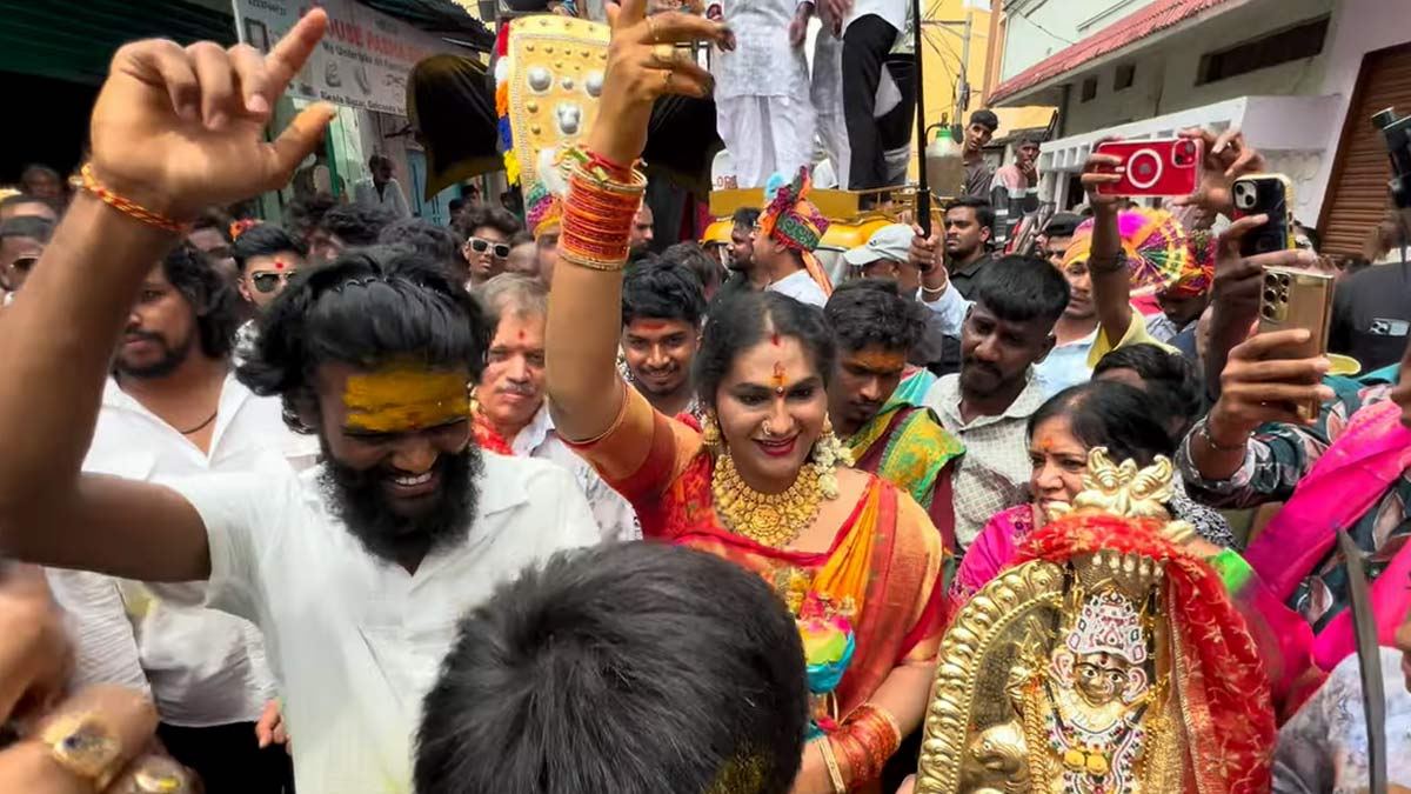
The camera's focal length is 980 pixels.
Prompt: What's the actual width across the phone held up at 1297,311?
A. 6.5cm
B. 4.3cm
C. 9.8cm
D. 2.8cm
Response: A.

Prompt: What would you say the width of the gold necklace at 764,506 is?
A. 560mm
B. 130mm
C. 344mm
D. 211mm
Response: B.

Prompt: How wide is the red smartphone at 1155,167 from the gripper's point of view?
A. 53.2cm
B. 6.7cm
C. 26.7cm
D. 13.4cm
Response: B.

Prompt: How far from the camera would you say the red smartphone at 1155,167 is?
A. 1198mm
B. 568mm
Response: A.

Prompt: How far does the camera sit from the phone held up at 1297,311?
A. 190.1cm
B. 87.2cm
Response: B.

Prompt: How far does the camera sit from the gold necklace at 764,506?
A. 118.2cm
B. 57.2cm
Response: A.

